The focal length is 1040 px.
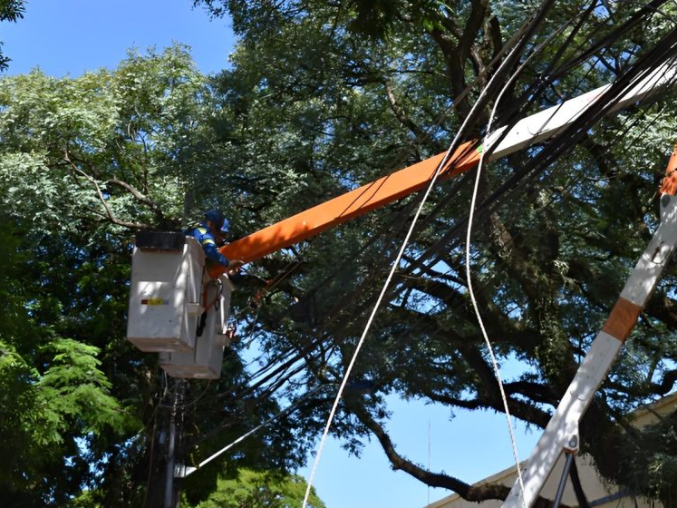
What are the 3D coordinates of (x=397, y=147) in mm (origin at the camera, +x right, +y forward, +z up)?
(855, 15130, 1545)

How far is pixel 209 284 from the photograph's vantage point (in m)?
8.70

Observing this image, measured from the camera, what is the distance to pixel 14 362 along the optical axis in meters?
12.9

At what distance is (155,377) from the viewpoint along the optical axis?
1586 centimetres

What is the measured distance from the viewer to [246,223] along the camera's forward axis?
14.7 m

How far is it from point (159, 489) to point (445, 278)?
4448mm

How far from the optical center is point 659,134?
480 inches

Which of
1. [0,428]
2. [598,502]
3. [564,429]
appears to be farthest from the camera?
[598,502]

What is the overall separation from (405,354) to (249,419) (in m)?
3.05

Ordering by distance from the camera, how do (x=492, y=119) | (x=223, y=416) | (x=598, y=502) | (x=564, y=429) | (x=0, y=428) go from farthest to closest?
(x=598, y=502)
(x=223, y=416)
(x=0, y=428)
(x=564, y=429)
(x=492, y=119)

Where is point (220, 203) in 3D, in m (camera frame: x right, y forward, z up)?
(-1.65, 14.60, 0.70)

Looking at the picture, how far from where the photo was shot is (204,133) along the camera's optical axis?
15.5 meters

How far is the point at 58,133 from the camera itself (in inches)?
680

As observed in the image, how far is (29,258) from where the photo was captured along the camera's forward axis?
55.8 ft

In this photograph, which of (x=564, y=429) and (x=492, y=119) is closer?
(x=492, y=119)

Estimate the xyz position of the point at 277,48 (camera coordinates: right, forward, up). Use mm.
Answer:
(-869, 14944, 2937)

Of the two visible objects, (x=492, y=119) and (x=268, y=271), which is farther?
(x=268, y=271)

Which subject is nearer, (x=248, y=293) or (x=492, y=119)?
(x=492, y=119)

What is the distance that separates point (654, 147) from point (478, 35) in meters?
4.05

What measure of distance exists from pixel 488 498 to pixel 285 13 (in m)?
7.42

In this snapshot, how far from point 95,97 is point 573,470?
38.3 feet

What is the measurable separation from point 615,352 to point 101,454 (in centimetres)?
1085

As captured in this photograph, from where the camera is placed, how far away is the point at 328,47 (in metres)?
14.9
